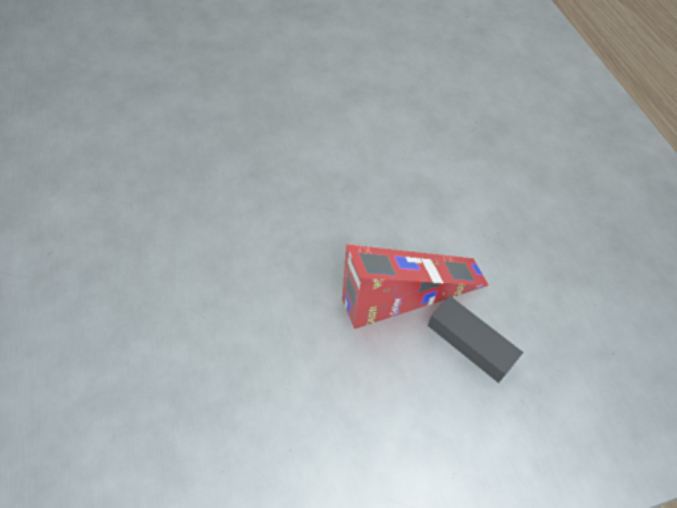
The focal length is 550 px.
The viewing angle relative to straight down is 32 deg.
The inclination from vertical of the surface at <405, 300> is 0 deg.
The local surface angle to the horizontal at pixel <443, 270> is 34 deg.
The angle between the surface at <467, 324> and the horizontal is 0 deg.
